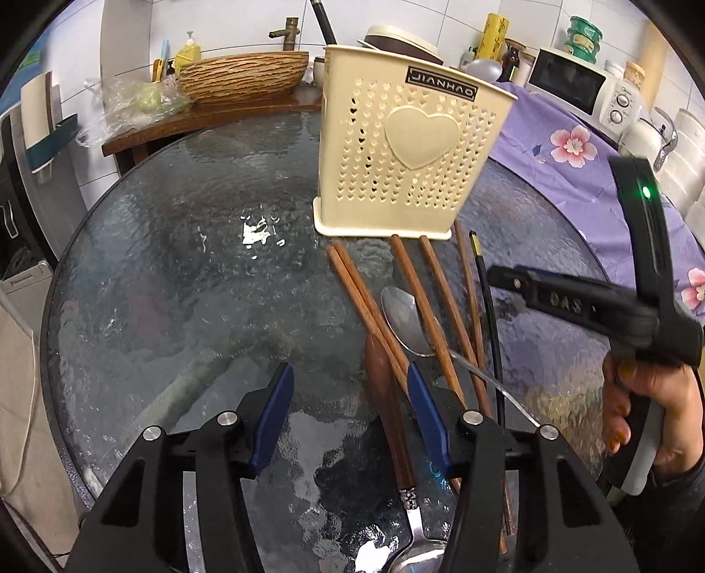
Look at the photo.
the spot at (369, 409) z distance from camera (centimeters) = 15
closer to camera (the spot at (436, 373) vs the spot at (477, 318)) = spot at (436, 373)
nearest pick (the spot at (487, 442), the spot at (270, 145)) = spot at (487, 442)
